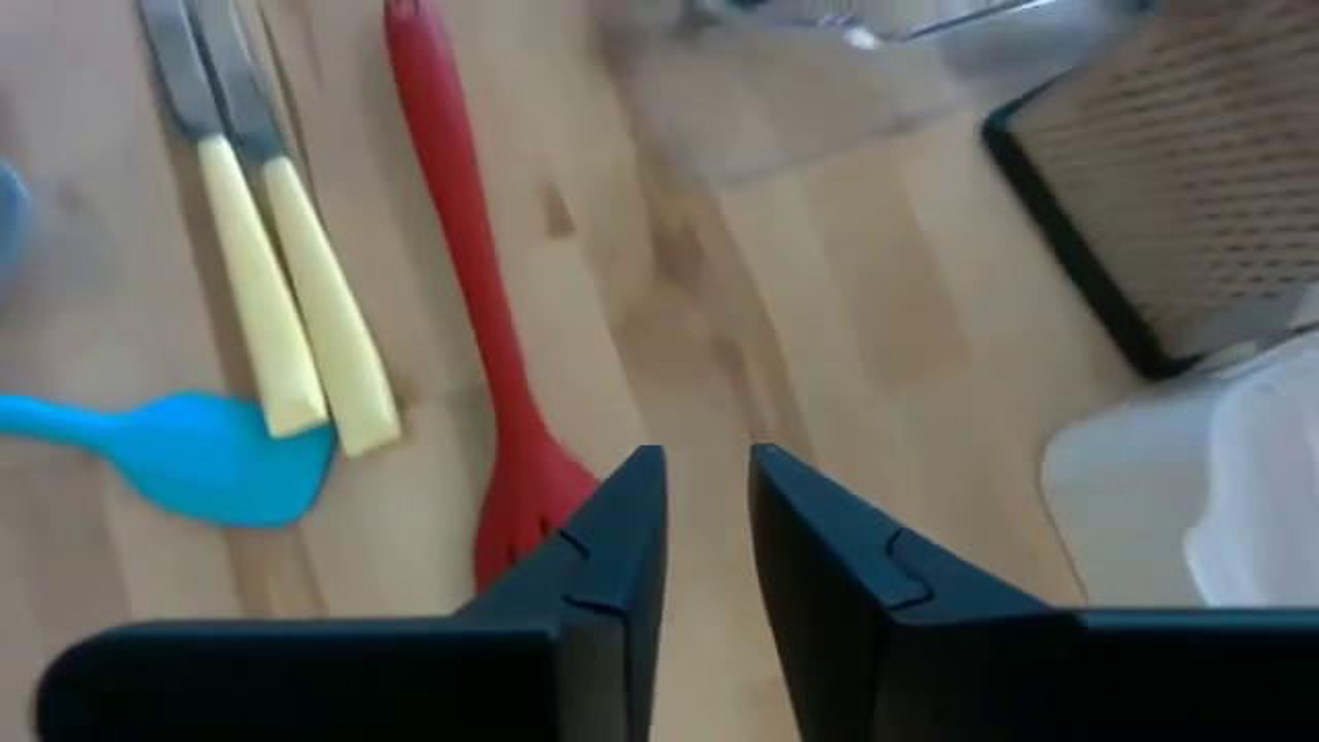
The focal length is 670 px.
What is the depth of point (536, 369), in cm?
24.0
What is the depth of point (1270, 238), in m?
0.21
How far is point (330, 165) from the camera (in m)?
0.25
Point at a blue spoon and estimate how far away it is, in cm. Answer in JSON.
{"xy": [190, 446], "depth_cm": 21.7}
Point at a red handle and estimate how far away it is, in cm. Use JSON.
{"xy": [423, 60], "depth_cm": 24.6}
